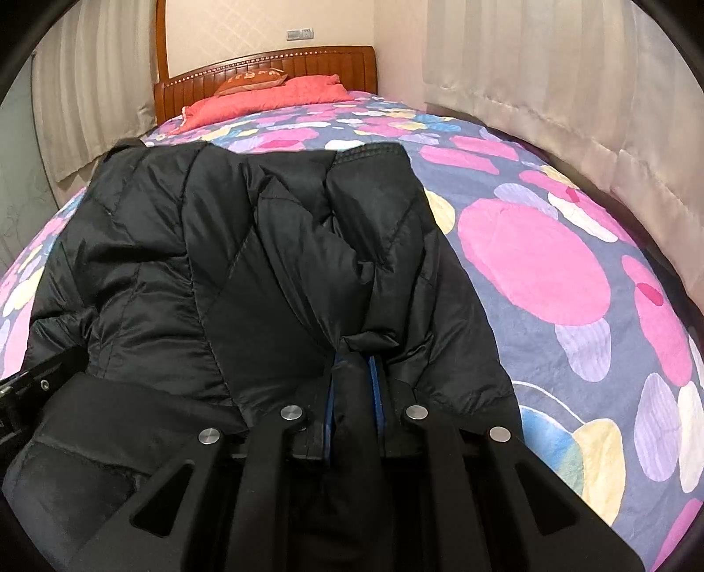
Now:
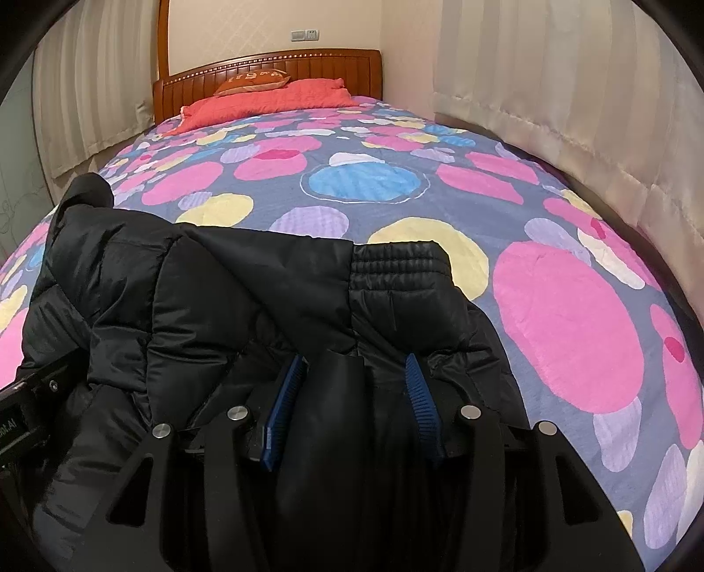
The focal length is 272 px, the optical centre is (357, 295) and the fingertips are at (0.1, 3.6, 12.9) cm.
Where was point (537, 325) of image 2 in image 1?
[496, 256]
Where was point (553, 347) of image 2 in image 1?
[511, 271]
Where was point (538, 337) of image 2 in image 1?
[496, 264]
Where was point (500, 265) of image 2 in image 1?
[464, 215]
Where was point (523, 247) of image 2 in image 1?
[488, 203]
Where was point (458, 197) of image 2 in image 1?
[435, 169]
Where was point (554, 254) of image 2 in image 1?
[518, 208]
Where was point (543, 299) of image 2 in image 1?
[503, 239]
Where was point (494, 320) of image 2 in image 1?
[456, 249]
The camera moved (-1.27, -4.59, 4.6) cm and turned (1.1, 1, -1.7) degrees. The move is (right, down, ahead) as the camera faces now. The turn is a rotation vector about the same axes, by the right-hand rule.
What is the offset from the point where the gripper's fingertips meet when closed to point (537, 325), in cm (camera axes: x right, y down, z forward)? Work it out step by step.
Match in image 1: (496, 256)
Lens distortion: too large to triangulate
Depth ≈ 15.4 cm
Right of the camera ≈ 12.3 cm
Down from the camera ≈ 2.1 cm
From the fingertips = (right, down, depth) - fingertips = (12.3, 2.1, 15.4) - (0.1, 3.6, 12.9) = (12.2, -1.5, 2.5) cm
Between the fingers? no
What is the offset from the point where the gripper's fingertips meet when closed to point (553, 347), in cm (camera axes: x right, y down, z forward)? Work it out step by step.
Match in image 1: (511, 271)
Lens distortion: too large to triangulate
Depth ≈ 14.1 cm
Right of the camera ≈ 12.9 cm
Down from the camera ≈ 3.4 cm
From the fingertips = (right, down, depth) - fingertips = (12.9, 3.4, 14.1) - (0.1, 3.6, 12.9) = (12.8, -0.2, 1.2) cm
Between the fingers? no
